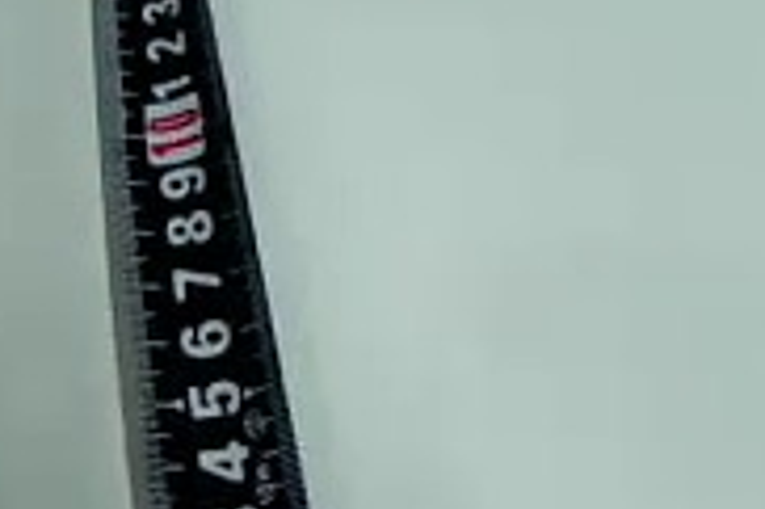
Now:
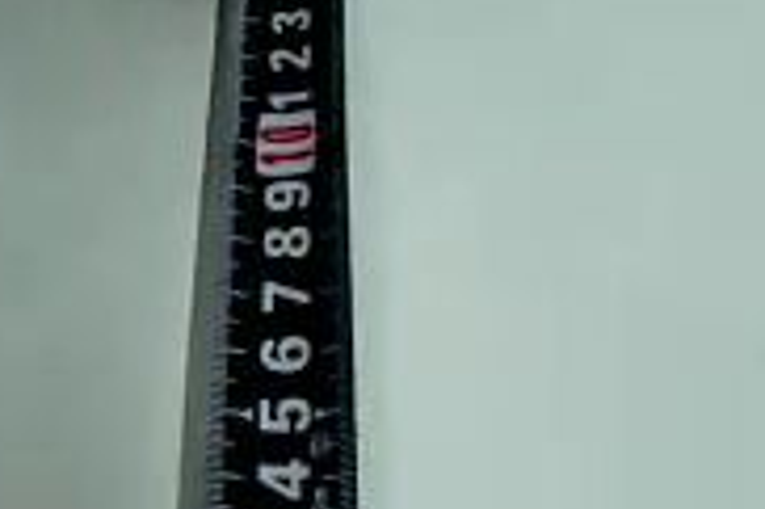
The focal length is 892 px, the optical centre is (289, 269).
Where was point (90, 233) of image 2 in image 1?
out of view
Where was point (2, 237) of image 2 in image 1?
out of view
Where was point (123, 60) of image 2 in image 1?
out of view
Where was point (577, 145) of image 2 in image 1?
out of view
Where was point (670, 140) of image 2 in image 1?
out of view
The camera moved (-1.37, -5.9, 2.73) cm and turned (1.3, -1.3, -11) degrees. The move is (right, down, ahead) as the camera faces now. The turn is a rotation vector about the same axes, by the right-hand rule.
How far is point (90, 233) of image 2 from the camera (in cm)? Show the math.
In image 1: out of view, so can't triangulate
Depth ≈ 15.8 cm
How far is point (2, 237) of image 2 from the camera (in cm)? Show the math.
In image 1: out of view, so can't triangulate
Depth ≈ 15.5 cm
